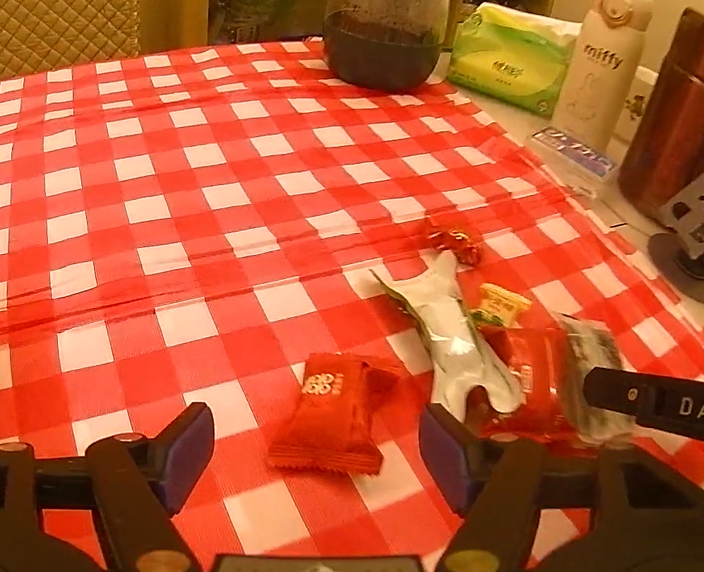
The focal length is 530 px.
**Question:** From the camera, how far is the point at (194, 239)? A rough figure will do.
**Answer:** Its depth is about 0.31 m.

**Question:** hey which is further back, the point at (486, 88) or the point at (258, 119)
**Answer:** The point at (486, 88) is deeper.

**Question:** How far is the point at (636, 302) from where the picture was taken? A rough figure will do.
**Answer:** Close to 0.34 m.

**Question:** Give the 3D distance separating the point at (636, 302) and the point at (258, 119). A rough figure will do.
**Answer:** That's roughly 0.34 m.

